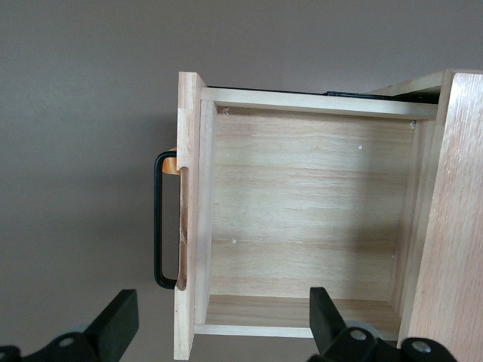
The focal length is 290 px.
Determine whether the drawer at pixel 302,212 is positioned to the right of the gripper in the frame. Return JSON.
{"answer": true}

